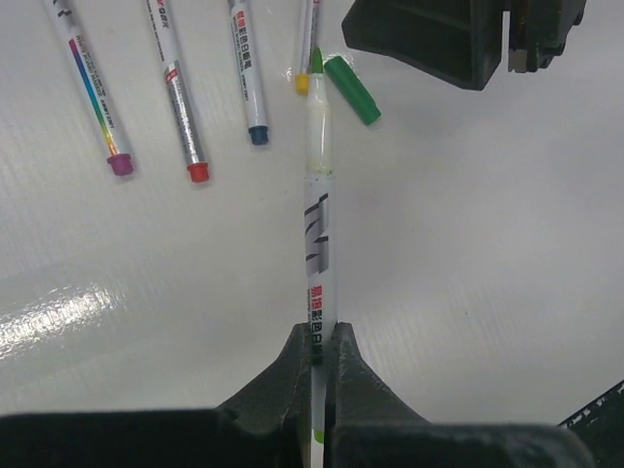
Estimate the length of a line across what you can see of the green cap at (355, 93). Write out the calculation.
Actual size ~ 4.2 cm
Opposite edges: (330, 59), (376, 120)
Size in pixels = sqrt((376 - 330)**2 + (120 - 59)**2) = 76 px
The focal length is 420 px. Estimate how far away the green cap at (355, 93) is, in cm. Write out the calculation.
Depth = focal length * actual size / size in pixels = 420 * 4.2 / 76 = 23.2 cm
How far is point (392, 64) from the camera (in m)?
0.255
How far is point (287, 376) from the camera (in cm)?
9.5
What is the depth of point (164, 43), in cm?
20.3
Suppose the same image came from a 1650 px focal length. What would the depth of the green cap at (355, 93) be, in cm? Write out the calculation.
Depth = focal length * actual size / size in pixels = 1650 * 4.2 / 76 = 91.2 cm
